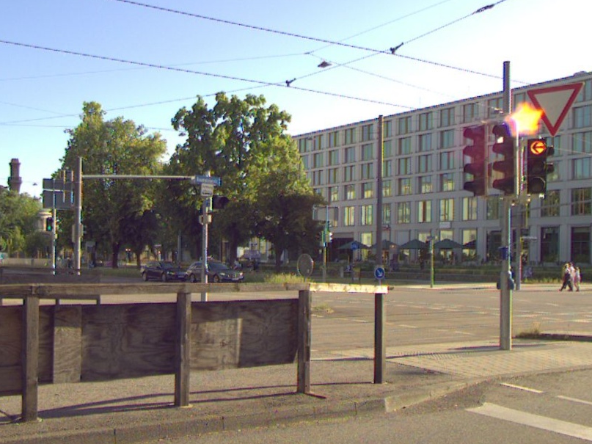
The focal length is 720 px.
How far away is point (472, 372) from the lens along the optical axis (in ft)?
30.5

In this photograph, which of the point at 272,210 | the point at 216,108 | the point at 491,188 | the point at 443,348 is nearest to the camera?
the point at 443,348

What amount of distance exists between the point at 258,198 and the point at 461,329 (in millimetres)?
44553

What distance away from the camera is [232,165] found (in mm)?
63322

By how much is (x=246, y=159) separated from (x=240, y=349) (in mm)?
60584

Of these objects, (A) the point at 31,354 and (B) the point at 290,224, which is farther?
(B) the point at 290,224

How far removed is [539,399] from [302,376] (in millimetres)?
2471

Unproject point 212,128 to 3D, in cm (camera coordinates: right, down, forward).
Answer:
(-766, -804, 6458)

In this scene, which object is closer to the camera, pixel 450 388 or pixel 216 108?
pixel 450 388

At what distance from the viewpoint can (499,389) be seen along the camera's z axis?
843 centimetres

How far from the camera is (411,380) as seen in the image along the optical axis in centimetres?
825

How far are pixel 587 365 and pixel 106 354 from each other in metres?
6.98

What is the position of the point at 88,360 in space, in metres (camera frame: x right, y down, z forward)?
(-1.74, 1.12, 5.84)

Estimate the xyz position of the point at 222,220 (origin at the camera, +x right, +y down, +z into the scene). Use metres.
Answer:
(-6.56, -0.13, 63.01)

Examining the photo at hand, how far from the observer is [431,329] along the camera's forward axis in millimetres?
14990

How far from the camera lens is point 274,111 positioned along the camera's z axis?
69188mm

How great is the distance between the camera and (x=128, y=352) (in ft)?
20.0

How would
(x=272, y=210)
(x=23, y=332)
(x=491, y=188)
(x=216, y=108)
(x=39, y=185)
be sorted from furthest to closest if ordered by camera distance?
(x=216, y=108)
(x=272, y=210)
(x=39, y=185)
(x=491, y=188)
(x=23, y=332)

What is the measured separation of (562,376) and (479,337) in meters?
3.53

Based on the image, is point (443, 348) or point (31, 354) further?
point (443, 348)

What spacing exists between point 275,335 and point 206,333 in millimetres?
758

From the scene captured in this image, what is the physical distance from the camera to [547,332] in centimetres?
1432

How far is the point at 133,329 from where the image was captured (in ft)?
20.1
